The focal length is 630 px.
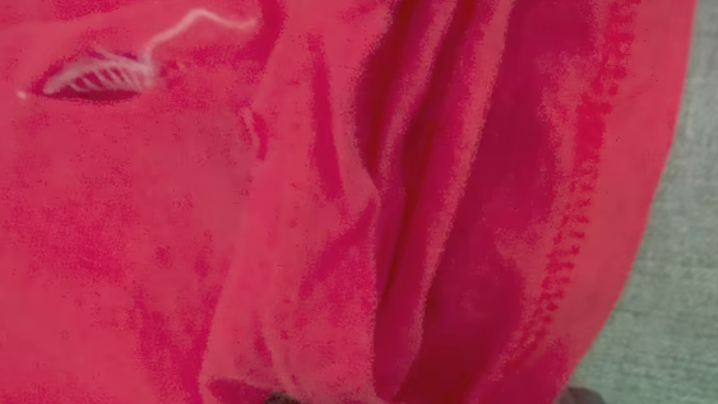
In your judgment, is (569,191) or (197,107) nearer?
(569,191)

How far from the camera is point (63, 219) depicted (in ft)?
0.428

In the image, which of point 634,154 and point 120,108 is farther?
point 120,108

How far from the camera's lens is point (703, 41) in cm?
9.5

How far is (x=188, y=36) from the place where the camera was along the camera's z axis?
115 mm

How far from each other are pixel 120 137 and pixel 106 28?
1.9cm

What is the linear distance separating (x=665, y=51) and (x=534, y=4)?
20mm

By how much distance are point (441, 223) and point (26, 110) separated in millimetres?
89

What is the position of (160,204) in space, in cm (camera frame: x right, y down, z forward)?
(-3.7, 0.1, 12.2)

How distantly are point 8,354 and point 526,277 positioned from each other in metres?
0.112

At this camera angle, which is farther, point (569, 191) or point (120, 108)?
point (120, 108)

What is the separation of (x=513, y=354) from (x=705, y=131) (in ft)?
0.148

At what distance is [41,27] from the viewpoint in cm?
13.1

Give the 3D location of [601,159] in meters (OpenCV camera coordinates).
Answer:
(0.036, -0.006, 0.092)

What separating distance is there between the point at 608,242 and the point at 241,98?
0.214 feet

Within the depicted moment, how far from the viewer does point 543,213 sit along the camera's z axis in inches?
3.66

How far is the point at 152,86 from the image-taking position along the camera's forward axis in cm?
12.1

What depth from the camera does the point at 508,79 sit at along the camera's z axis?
0.096 meters

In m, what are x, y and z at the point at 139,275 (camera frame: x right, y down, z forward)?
(-0.042, 0.015, 0.124)

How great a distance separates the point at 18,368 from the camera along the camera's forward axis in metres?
0.137

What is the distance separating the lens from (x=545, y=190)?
0.093m
